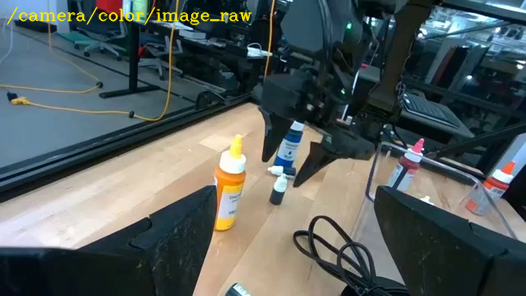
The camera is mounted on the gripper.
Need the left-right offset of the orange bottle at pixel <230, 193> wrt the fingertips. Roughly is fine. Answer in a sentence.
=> For the fingers to line up with the orange bottle at pixel <230, 193>, the hand should shift 5 centimeters to the left.
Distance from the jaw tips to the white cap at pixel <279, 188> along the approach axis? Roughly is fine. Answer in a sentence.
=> The fingertips would draw level with the white cap at pixel <279, 188> after a forward move of 26 centimeters.
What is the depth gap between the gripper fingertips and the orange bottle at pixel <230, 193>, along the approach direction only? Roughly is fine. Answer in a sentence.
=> Projected onto the approach axis, the distance from the fingertips to the orange bottle at pixel <230, 193> comes to 17 centimeters.
